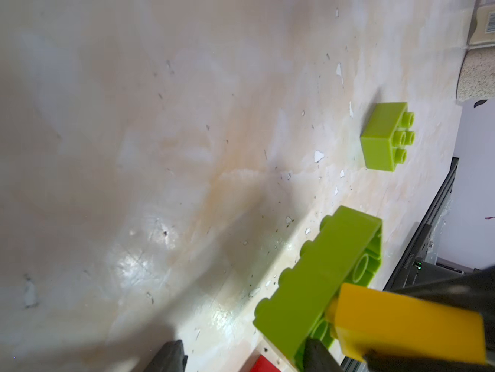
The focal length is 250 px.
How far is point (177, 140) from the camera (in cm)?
7.8
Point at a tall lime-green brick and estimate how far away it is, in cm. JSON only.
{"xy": [340, 257], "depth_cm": 10.0}
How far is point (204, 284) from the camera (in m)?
0.101
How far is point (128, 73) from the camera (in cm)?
6.4
